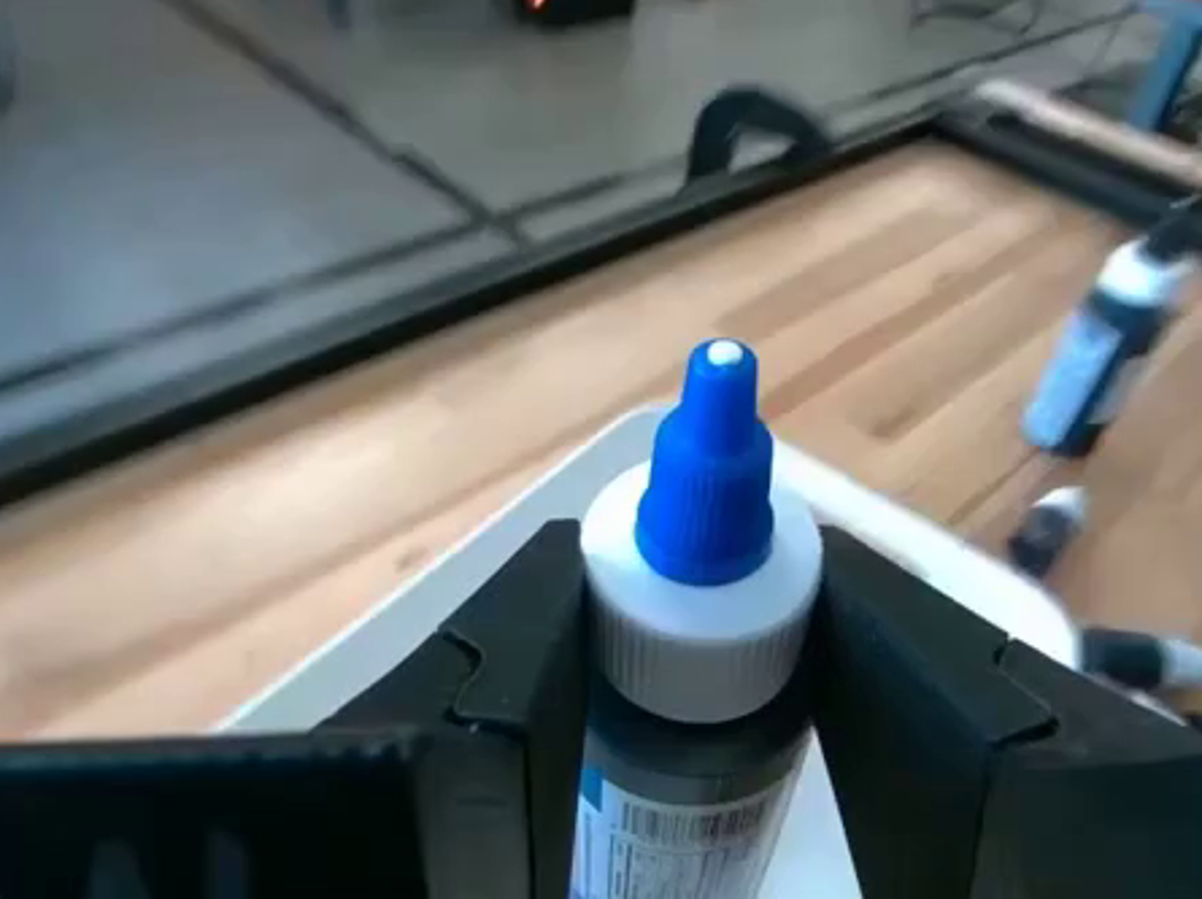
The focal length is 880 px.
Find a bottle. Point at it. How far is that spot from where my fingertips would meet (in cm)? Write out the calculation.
Where the fingertips would meet: pixel (717, 573), depth ≈ 11.0 cm
Bottle: pixel (1119, 319), depth ≈ 36.4 cm
Forward = object depth - fingertip depth = 36.4 - 11.0 = 25.4 cm
Right of the fingertips ≈ 19.2 cm
Down from the fingertips ≈ -6.1 cm
Straight-line distance = sqrt(forward^2 + right^2 + down^2) = sqrt(25.4^2 + 19.2^2 + (-6.1)^2) = 32.4 cm
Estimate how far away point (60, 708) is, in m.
0.264
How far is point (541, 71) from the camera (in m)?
3.152
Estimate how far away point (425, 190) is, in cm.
241.2
